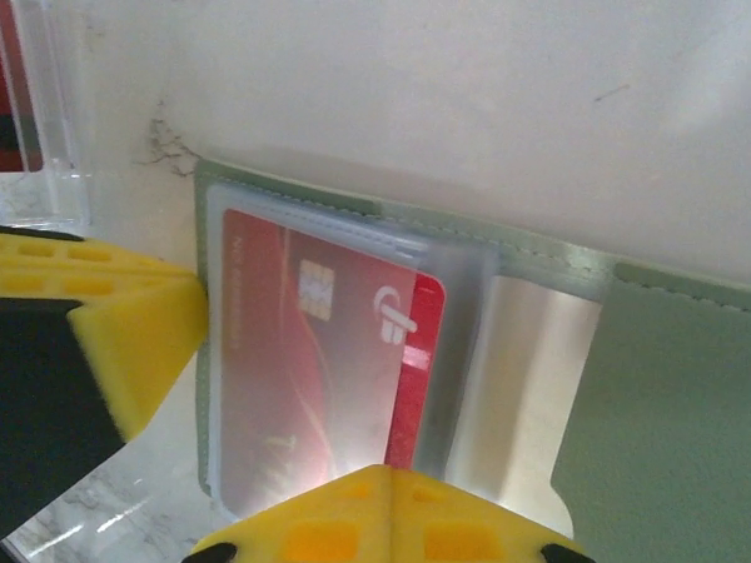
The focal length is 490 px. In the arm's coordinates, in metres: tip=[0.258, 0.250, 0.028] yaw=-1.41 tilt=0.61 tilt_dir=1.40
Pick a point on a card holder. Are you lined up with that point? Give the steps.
Card holder: at (690, 426)
Where the gripper would land, going straight down: (434, 454)
Offset right in the image: about 0.045 m
Offset up in the image: about 0.021 m
Image right, in the arm's axes = (cos(yaw), sin(yaw)) = (cos(-1.41), sin(-1.41)) = (0.160, -0.987)
Image up, in the arm's axes = (-sin(yaw), cos(yaw)) = (0.987, 0.160)
Move = offset right * image right + offset up * image up = 0.045 * (0.160, -0.987) + 0.021 * (0.987, 0.160) = (0.028, -0.041) m
New position = tip + move = (0.258, 0.250) + (0.028, -0.041) = (0.286, 0.209) m
Distance to move = sqrt(0.028^2 + (-0.041)^2) = 0.050 m
Lined up (within 0.02 m)? 0.050 >= 0.02, so no
